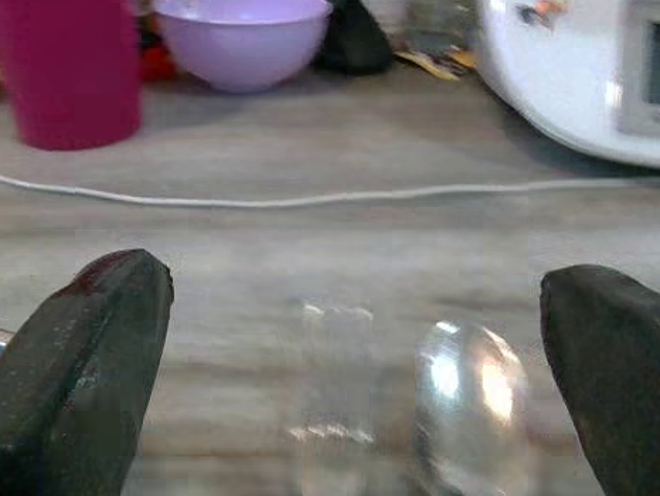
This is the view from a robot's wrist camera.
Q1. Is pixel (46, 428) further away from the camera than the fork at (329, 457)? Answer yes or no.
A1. no

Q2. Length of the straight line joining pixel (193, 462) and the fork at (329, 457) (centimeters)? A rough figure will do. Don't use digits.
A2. four centimetres

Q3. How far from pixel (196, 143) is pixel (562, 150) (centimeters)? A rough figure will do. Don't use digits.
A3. twenty-five centimetres

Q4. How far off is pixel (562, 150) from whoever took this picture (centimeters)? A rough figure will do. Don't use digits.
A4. thirty-nine centimetres

